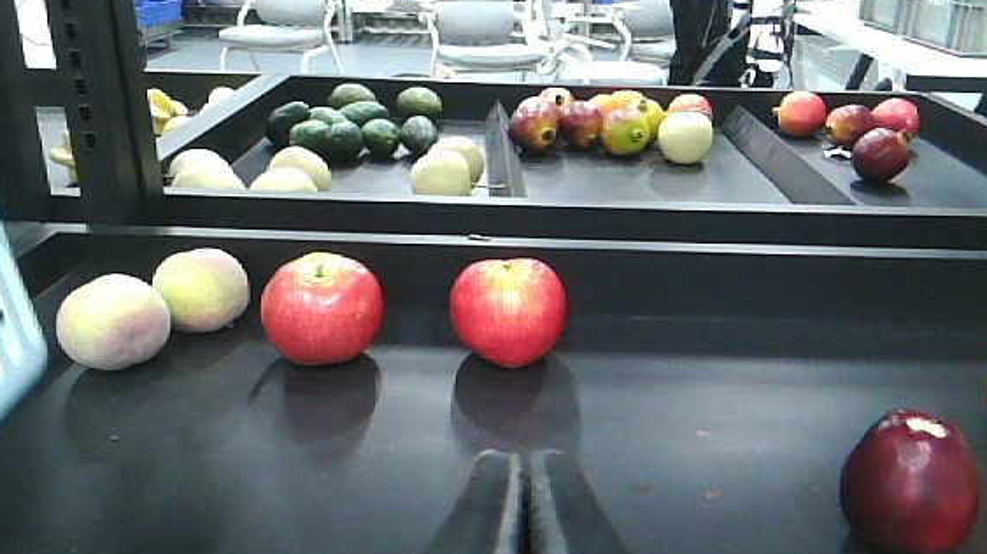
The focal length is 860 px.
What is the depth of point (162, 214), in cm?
91.5
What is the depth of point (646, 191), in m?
1.216
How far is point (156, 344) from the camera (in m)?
0.717
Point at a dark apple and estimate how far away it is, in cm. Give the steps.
Location: (323, 300)
Endpoints: (260, 309), (383, 309)
Size in pixels = 383 - 260 = 123 px
Physical size ≈ 9.8 cm
Distance = focal length · physical size / size in pixels = 860 · 9.8 / 123 = 68.5 cm
